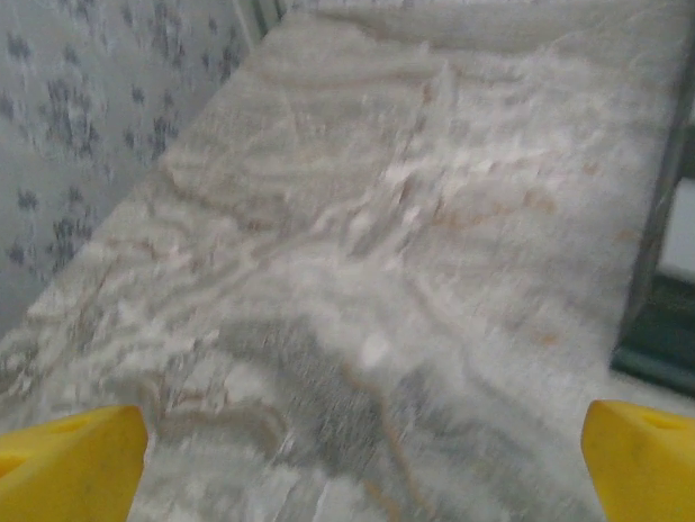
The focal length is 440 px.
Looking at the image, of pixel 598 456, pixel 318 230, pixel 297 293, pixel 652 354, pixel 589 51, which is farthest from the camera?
pixel 589 51

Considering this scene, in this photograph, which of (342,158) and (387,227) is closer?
(387,227)

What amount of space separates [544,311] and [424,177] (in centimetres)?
9.6

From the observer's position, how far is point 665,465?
6.8 centimetres

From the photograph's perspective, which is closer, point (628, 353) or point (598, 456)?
point (598, 456)

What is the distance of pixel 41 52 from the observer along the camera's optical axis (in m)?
0.263

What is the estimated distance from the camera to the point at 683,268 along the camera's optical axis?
5.04 inches

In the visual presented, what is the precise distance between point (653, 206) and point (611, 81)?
0.107m

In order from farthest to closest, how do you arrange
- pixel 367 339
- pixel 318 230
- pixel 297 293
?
pixel 318 230, pixel 297 293, pixel 367 339

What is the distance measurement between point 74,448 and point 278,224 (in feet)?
0.544

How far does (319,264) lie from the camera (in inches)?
8.20

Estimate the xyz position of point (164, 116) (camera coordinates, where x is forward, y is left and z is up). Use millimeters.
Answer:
(355, 147, 116)

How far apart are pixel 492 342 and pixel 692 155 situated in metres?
0.099

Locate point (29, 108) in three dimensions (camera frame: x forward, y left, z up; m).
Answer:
(0.260, 0.187, 0.090)

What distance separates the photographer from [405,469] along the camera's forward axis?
145mm

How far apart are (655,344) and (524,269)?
0.191 feet

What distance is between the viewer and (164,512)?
151 mm

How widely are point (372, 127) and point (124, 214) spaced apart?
0.157 metres

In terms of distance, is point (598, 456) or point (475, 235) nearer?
point (598, 456)

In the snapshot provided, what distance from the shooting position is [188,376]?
0.183 m

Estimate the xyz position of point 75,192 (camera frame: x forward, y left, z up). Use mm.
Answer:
(292, 179, 45)

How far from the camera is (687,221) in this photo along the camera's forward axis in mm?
138

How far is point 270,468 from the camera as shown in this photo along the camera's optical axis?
154 millimetres
